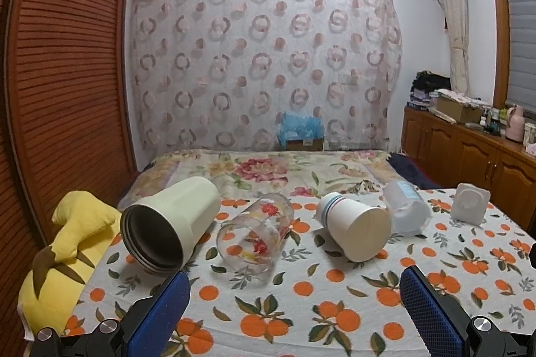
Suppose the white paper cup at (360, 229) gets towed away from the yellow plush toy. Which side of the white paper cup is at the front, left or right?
Right
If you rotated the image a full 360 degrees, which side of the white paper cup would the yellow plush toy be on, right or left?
Left
